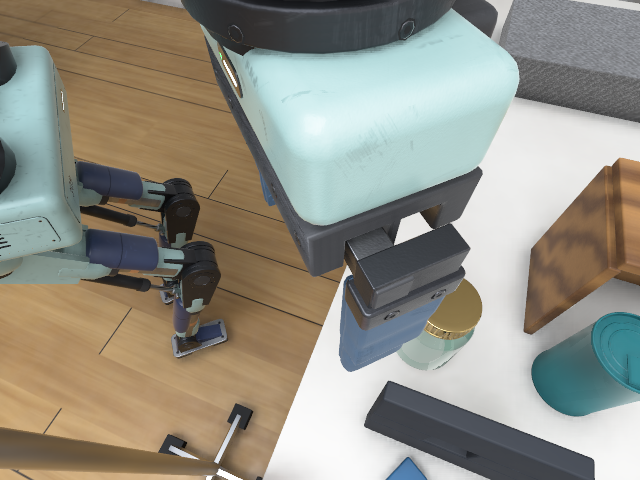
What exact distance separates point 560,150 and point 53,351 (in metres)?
1.381

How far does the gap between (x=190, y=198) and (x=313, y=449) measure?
2.230 ft

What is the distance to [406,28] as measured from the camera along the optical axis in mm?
69

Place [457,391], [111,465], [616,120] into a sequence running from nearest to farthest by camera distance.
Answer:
[457,391]
[111,465]
[616,120]

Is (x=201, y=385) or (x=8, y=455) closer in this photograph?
(x=8, y=455)

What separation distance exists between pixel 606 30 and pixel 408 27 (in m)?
0.797

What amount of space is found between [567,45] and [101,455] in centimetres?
88.9

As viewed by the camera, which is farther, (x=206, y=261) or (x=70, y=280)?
(x=206, y=261)

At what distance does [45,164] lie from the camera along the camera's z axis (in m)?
0.476

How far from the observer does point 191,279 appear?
0.783 m

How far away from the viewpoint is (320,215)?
7.8 cm

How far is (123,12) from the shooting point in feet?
7.293

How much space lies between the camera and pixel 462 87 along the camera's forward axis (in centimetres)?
6.8

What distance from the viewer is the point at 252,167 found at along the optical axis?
59.92 inches

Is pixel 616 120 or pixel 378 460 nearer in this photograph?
pixel 378 460

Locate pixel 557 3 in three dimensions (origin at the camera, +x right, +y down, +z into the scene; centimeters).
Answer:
(43.6, -43.4, 68.2)

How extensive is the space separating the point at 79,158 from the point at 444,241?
6.018 ft

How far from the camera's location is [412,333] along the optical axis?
137mm

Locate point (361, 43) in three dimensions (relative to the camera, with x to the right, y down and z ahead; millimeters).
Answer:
(8, -36, 68)

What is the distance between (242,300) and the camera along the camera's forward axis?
47.38 inches

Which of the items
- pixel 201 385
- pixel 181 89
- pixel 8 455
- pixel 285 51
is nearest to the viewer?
pixel 285 51

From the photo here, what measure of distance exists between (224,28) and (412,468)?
38.7 centimetres

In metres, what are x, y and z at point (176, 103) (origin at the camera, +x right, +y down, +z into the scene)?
(-0.676, -0.643, 1.752)
